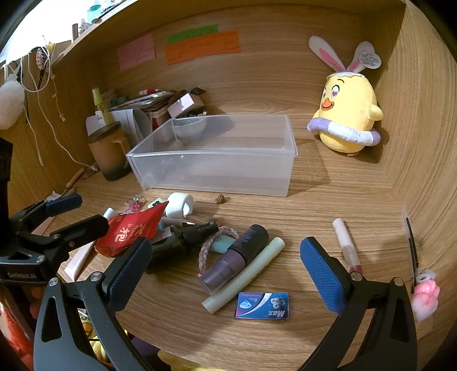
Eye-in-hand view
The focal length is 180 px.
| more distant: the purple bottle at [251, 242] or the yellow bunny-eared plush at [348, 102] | yellow bunny-eared plush |
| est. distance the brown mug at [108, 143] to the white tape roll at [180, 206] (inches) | 9.2 |
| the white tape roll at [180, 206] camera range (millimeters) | 215 |
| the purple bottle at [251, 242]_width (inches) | 0.9 |
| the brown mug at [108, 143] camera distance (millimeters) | 298 |
